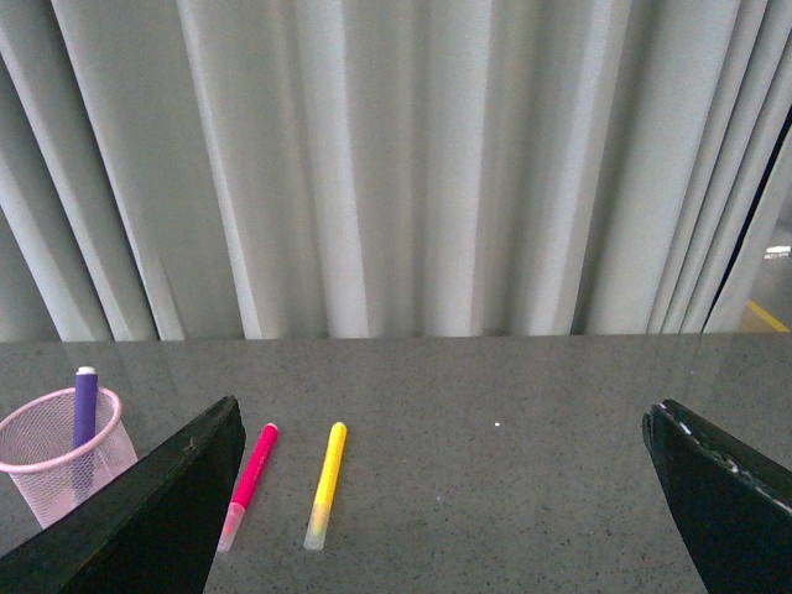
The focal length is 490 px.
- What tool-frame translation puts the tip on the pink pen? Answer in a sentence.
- The move is 0.141 m left, 0.287 m down and 0.229 m forward.
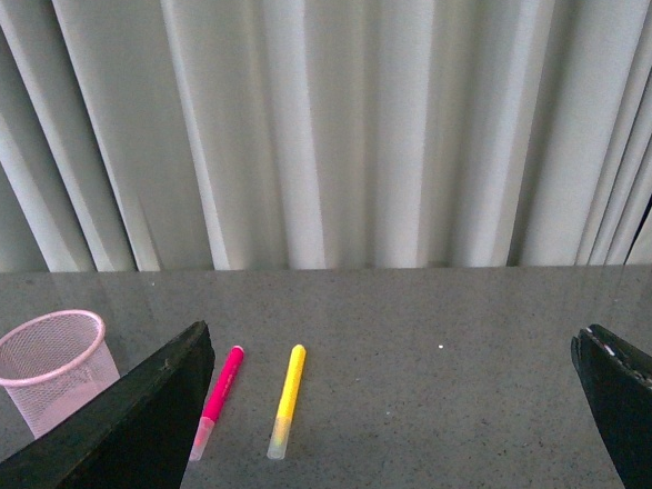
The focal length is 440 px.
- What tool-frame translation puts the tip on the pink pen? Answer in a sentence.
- The move is 0.141 m left, 0.288 m down and 0.230 m forward.
